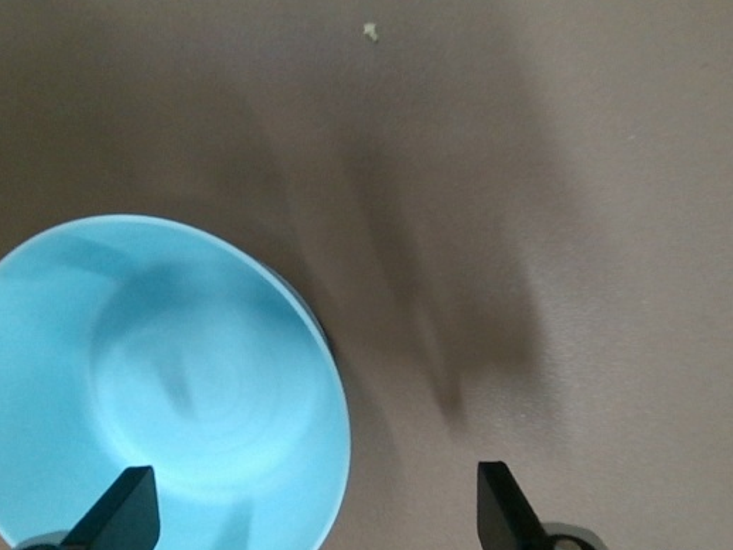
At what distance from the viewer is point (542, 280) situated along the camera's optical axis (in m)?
0.17

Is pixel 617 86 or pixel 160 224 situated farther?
pixel 617 86

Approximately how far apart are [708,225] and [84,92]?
0.665 ft

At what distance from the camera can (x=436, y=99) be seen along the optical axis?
170 mm

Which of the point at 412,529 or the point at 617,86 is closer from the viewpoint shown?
the point at 617,86

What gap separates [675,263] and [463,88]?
84 mm

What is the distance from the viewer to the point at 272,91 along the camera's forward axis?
0.575 ft

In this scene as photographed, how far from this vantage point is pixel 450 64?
0.17m

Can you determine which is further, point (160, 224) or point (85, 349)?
point (85, 349)

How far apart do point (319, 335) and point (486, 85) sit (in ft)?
0.30

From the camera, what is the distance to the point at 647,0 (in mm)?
161

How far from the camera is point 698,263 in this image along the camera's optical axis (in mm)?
167

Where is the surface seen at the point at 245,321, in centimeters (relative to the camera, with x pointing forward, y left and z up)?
(18.1, 4.0, -1.6)

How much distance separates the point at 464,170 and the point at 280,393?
0.09 m

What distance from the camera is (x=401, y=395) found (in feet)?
0.59

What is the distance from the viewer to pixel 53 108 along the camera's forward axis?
184mm

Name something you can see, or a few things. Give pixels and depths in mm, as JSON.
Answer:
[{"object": "blue bowl", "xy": [150, 416], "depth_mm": 189}]

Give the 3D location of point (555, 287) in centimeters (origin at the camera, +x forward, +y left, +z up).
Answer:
(17.2, -5.9, -0.4)
